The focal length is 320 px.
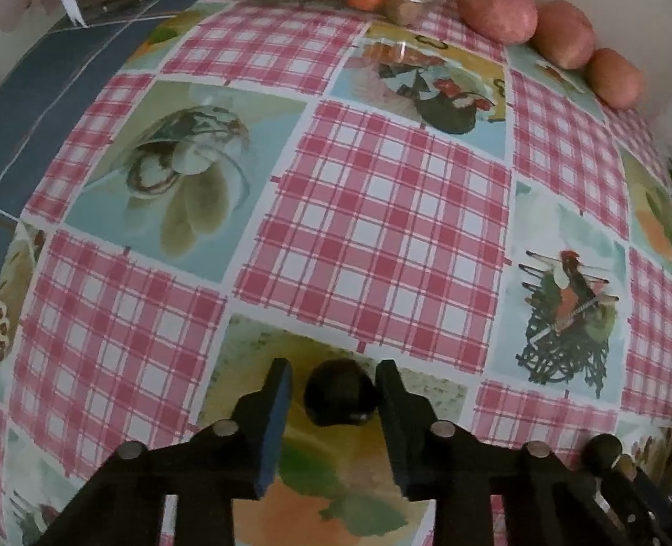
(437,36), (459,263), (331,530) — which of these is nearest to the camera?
(331,530)

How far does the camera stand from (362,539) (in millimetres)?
112

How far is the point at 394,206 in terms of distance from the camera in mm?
157

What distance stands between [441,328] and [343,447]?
0.070 metres

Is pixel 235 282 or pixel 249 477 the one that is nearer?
pixel 249 477

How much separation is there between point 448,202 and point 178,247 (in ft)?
0.455

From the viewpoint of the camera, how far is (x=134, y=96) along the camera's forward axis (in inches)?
6.52

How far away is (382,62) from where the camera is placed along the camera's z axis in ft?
0.609

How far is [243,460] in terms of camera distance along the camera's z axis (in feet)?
0.220

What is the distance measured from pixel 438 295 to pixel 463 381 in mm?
43

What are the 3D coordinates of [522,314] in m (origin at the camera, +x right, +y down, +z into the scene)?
(0.098, 0.021, 0.149)

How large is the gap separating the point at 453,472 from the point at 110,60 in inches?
13.28

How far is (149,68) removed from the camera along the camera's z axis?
0.569 ft

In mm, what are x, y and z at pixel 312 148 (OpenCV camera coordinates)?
(-12, -66, 162)

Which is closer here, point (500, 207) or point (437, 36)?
point (500, 207)

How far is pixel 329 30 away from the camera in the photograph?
0.633ft

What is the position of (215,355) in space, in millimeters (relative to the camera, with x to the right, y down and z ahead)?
(-52, 36, 130)

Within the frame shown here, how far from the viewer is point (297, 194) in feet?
0.506

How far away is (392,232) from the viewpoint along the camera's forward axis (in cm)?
15.3

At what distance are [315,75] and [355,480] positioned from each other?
224mm

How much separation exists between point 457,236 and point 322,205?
7.0 cm

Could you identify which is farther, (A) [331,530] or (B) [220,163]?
(B) [220,163]

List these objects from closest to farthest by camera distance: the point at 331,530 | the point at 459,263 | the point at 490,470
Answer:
the point at 490,470 < the point at 331,530 < the point at 459,263
